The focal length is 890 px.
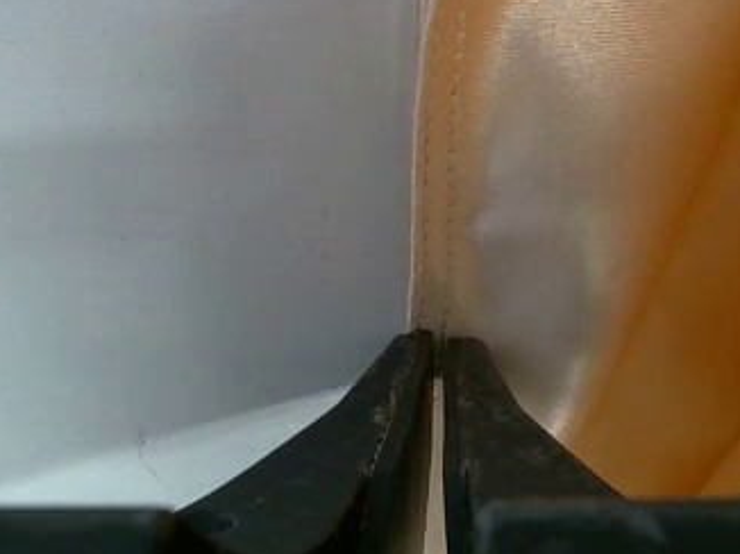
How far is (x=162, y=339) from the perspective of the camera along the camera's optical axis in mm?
130

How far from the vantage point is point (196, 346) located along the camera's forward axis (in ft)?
0.435

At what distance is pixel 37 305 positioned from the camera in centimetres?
12.1

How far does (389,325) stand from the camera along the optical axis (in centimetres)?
14.3

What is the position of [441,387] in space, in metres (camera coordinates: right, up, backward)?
(0.010, -0.015, -0.125)

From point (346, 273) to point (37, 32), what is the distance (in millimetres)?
54

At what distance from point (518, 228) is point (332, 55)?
0.038 meters

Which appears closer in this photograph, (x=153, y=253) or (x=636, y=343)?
(x=153, y=253)

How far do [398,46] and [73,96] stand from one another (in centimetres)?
4.0

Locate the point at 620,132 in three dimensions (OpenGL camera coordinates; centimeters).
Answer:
(3.6, 2.0, -12.2)

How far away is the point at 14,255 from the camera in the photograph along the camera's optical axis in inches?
4.55

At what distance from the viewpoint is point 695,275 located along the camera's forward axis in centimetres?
14.3

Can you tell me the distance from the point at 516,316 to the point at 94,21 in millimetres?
75

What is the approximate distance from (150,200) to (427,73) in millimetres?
39

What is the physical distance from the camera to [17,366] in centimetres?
12.5

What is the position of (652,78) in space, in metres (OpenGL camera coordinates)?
(0.039, 0.028, -0.119)

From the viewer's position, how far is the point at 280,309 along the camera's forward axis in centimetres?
13.4

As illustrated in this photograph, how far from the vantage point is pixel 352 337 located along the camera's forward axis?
142mm

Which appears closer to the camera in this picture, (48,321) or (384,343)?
(48,321)

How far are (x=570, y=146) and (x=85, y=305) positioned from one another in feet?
0.228

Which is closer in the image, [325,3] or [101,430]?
[325,3]
